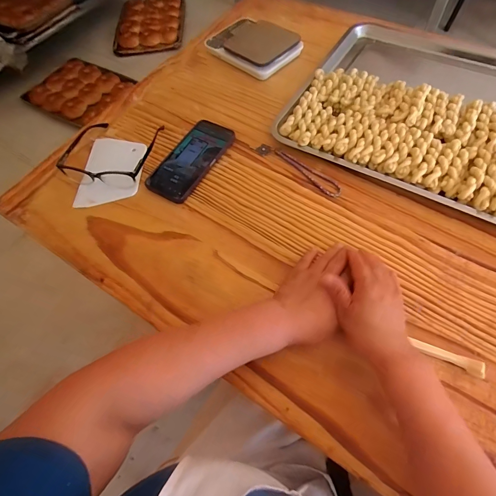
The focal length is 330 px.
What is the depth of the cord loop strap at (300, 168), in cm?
52.0
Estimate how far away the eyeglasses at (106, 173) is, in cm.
54.2
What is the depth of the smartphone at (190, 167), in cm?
54.2
